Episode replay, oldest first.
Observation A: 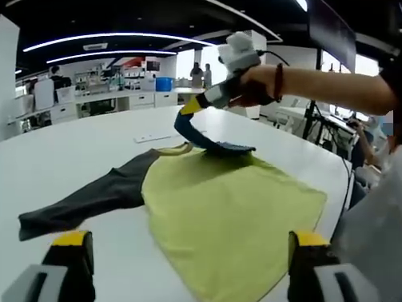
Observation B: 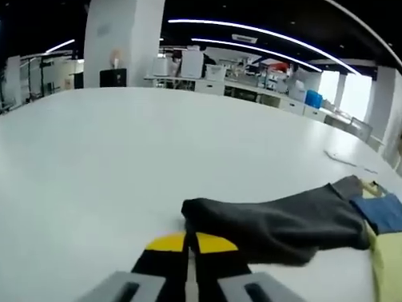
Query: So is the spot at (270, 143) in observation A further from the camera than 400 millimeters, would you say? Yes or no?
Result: Yes
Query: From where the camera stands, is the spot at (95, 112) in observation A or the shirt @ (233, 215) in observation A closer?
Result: The shirt @ (233, 215) in observation A
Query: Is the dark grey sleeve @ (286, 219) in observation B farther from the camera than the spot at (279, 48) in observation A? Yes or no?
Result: No
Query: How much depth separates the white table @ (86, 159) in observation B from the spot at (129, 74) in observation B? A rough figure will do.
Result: 1804 millimeters
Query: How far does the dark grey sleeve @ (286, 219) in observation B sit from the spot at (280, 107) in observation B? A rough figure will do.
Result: 2353 millimeters
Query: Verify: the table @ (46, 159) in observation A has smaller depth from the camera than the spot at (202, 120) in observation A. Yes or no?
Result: Yes
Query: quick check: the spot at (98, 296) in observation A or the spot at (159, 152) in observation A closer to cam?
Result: The spot at (98, 296) in observation A
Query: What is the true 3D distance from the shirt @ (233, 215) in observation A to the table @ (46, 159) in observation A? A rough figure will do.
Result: 585 millimeters
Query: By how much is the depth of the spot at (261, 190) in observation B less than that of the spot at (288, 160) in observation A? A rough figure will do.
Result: 303 millimeters
